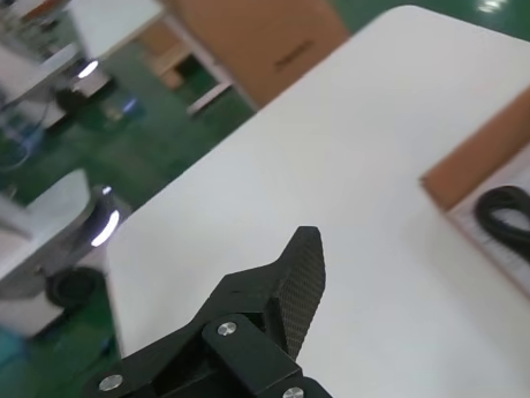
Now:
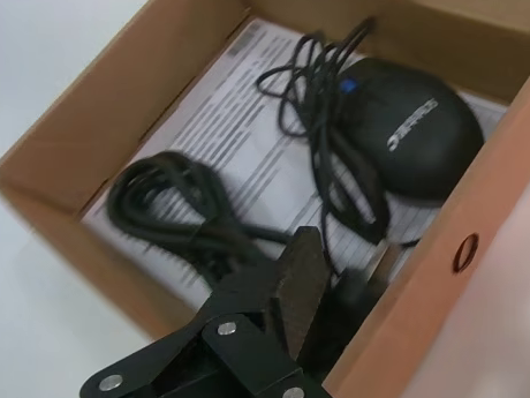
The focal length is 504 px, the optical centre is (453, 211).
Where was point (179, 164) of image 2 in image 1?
[521, 195]
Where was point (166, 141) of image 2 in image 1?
[506, 179]
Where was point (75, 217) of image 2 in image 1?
[445, 210]
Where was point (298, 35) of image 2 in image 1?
out of view
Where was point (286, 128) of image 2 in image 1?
out of view
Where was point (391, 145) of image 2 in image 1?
out of view
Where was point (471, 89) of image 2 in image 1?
out of view
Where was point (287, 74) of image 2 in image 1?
out of view
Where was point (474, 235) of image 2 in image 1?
out of view
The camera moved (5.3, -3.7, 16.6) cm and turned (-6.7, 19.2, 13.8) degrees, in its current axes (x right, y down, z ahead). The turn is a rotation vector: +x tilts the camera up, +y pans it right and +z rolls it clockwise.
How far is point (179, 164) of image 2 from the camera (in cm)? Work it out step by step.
In image 1: (521, 195)
Lens distortion: small
Without the rotation = (521, 195) rotated by (6.7, -19.2, -13.8) degrees = (338, 139)
Parallax in x = 338 - 179 = 159 px
Pixels from centre = 338 - 453 = -115 px
Depth = (focal length * move right - pixels from centre * move ahead) / parallax = (504 * 5.3 - (-115) * 16.6) / 159 = (2671.2 - (-1909)) / 159 = 4580.2 / 159 = 28.8 cm
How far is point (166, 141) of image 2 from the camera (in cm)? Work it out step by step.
In image 1: (506, 179)
Lens distortion: small
Without the rotation = (506, 179) rotated by (6.7, -19.2, -13.8) degrees = (319, 126)
Parallax in x = 319 - 166 = 153 px
Pixels from centre = 319 - 453 = -134 px
Depth = (focal length * move right - pixels from centre * move ahead) / parallax = (504 * 5.3 - (-134) * 16.6) / 153 = (2671.2 - (-2224.4)) / 153 = 4895.6 / 153 = 32.0 cm
